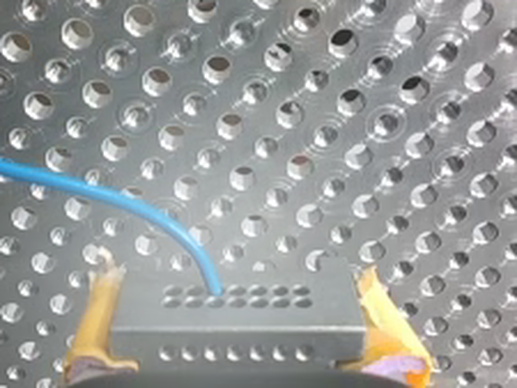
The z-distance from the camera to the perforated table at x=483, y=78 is 22.6 centimetres.
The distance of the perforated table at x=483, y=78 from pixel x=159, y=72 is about 10.4 centimetres.
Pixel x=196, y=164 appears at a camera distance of 23.6 centimetres.
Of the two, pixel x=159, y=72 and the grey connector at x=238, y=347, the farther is pixel x=159, y=72.
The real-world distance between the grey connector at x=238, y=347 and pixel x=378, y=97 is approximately 13.4 centimetres.
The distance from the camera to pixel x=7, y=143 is 23.1 centimetres.
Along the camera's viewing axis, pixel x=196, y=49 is 21.6 centimetres out.
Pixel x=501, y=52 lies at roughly 22.0 centimetres from the camera.
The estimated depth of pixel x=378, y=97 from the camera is 22.6 centimetres.
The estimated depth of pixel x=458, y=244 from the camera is 25.6 centimetres.
